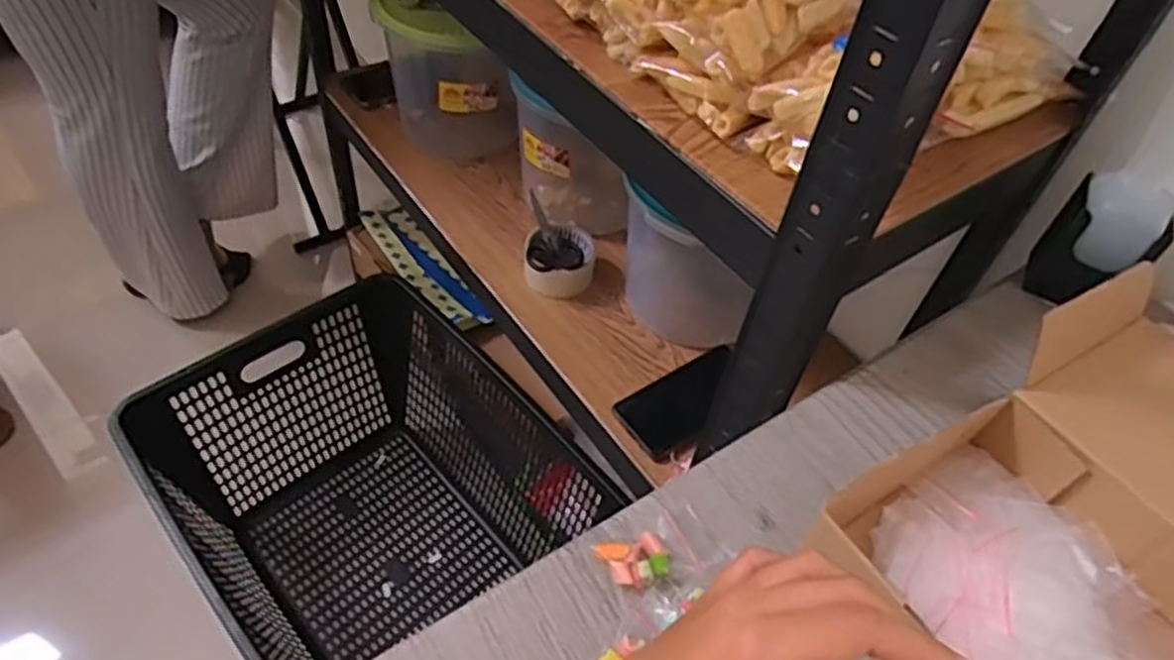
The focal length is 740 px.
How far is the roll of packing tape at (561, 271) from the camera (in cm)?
92.3
